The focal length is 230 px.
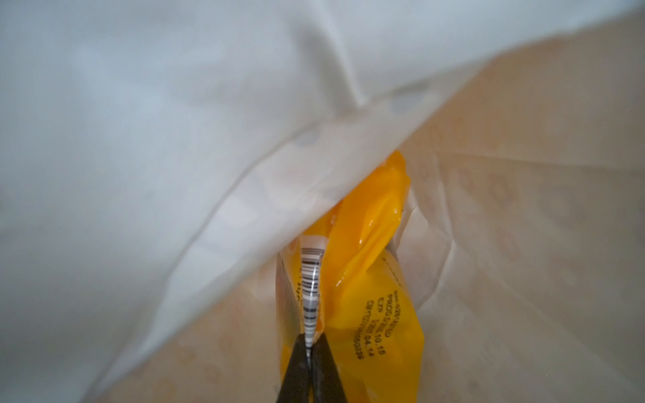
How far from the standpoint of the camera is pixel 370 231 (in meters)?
0.088

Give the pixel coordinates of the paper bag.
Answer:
(175,139)

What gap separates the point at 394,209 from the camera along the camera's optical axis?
0.087 metres

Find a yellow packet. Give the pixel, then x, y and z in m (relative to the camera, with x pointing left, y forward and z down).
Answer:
(370, 306), at (-0.025, 0.095, 0.035)

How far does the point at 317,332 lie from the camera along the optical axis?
84 millimetres

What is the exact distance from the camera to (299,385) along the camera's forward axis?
2.54 inches

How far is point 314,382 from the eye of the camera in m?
0.067

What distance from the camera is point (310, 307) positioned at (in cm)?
8.4

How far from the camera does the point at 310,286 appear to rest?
3.35 inches
